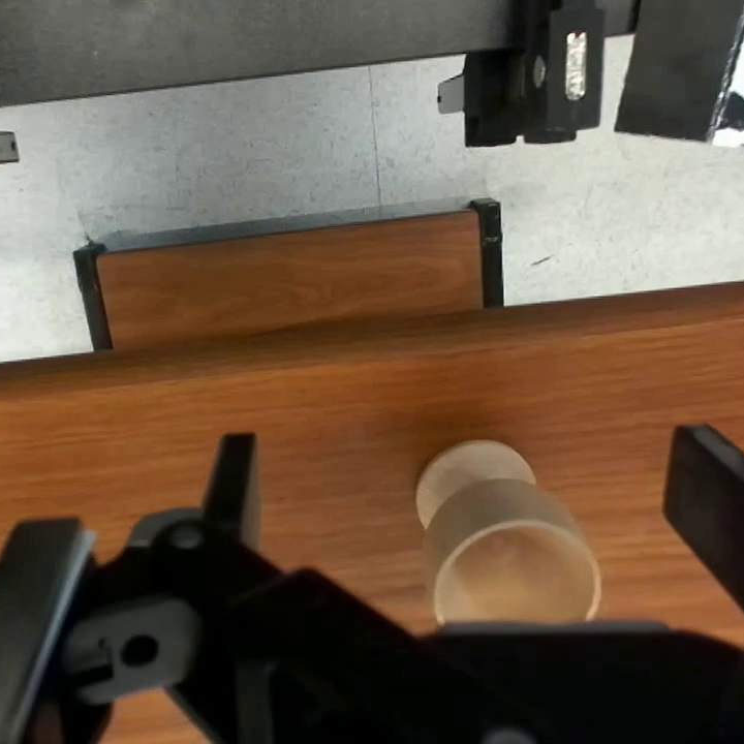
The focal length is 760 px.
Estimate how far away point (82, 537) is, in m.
0.11
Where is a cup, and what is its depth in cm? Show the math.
Pixel: (503, 532)
Endpoints: (422, 547), (576, 523)
Size in the image = sqrt((576 - 422)^2 + (547 - 523)^2) = 156 px
Physical size ≈ 4.3 cm
Depth = focal length * physical size / size in the image = 760 * 4.3 / 156 = 20.9 cm
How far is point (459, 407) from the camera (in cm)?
25.5
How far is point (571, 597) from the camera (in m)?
0.21
